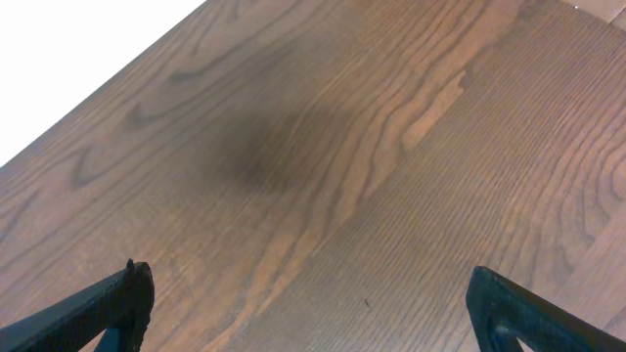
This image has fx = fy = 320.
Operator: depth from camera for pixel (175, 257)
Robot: About 323mm.
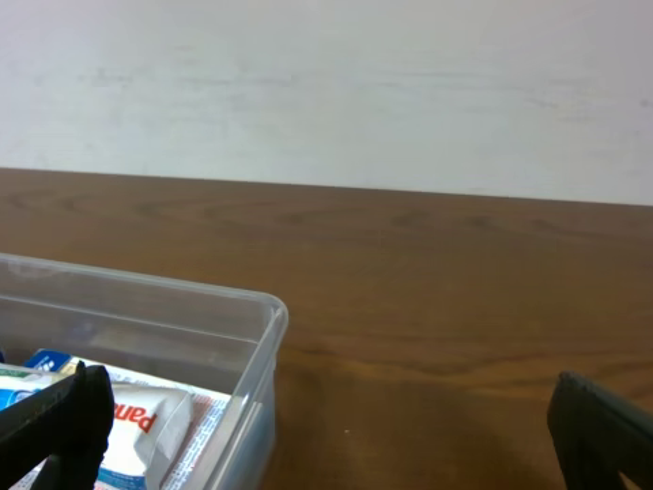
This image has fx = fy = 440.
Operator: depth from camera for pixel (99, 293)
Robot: About 295mm.
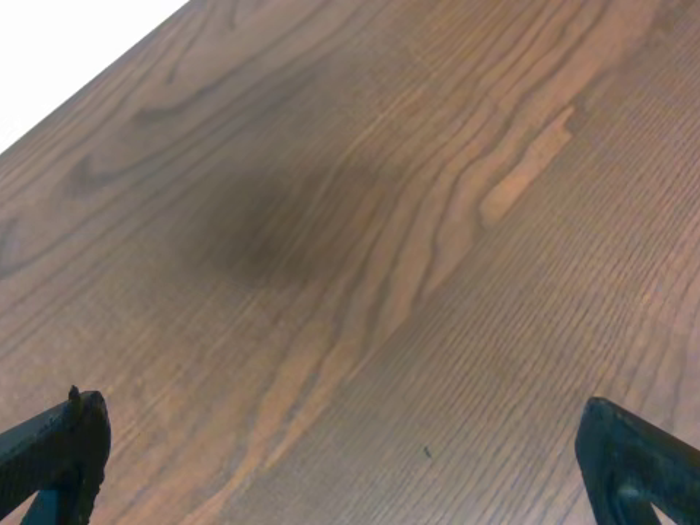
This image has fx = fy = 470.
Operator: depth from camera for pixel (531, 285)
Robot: About 320mm.
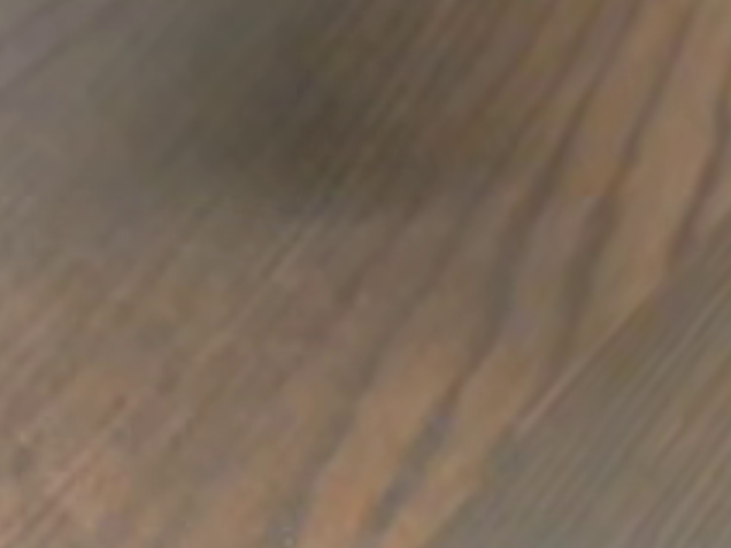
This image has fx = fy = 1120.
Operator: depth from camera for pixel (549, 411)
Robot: About 313mm.
